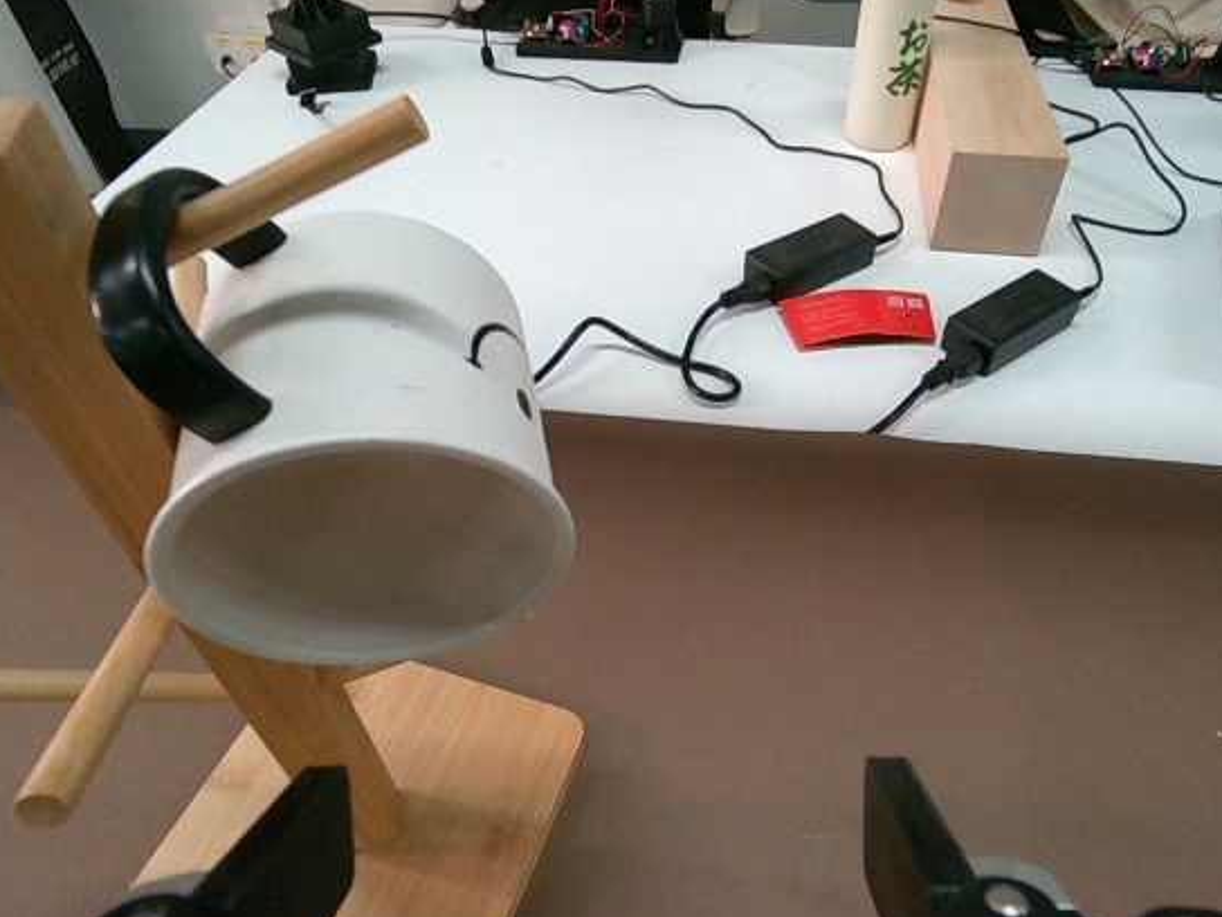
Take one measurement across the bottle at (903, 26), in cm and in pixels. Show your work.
Real size ≈ 6.5 cm
Edge pixels: (859, 19), (928, 30)
Size in pixels = sqrt((928 - 859)^2 + (30 - 19)^2) = 70 px
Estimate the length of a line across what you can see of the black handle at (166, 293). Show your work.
Real size ≈ 5.4 cm
Edge pixels: (140, 182), (199, 434)
Size in pixels = sqrt((199 - 140)^2 + (434 - 182)^2) = 259 px
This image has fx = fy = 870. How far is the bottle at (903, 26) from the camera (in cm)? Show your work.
Distance from the camera = focal length * real size / size in pixels = 870 * 6.5 / 70 = 80.8 cm
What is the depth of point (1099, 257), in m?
0.754
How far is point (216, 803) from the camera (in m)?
0.402
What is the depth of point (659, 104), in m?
0.959
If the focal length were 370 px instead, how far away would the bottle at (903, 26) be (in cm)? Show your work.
Distance from the camera = focal length * real size / size in pixels = 370 * 6.5 / 70 = 34.4 cm
